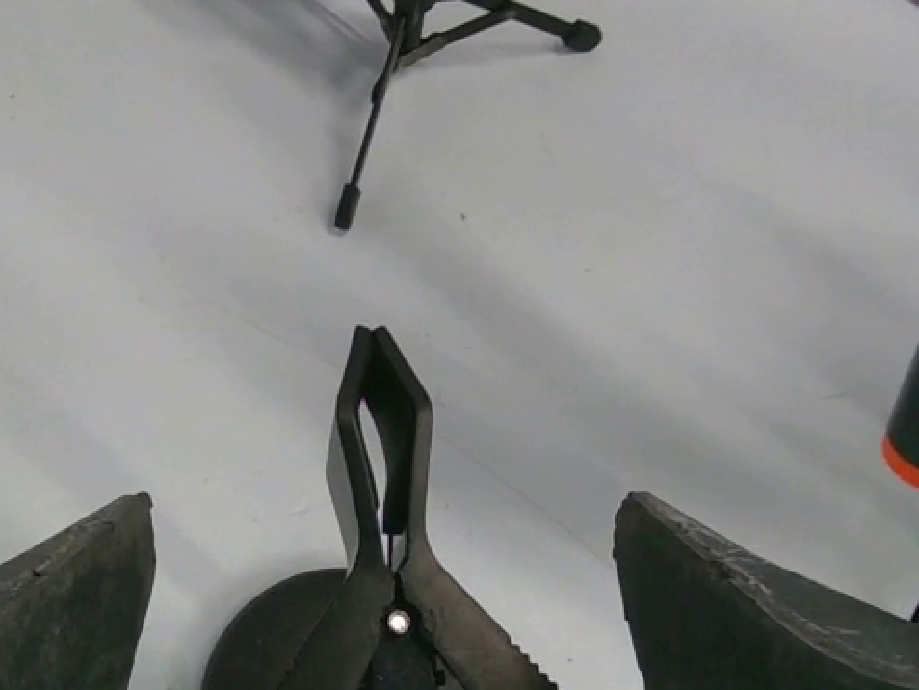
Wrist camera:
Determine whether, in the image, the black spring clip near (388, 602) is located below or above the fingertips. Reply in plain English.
The black spring clip near (388, 602) appears below the fingertips in the image.
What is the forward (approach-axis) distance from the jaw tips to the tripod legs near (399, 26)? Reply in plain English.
In the pointing direction, the distance still to close between the jaws and the tripod legs near (399, 26) is 32.9 cm.
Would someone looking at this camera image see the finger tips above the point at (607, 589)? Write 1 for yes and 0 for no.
1.
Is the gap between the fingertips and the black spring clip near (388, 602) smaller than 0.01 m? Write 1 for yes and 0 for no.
0
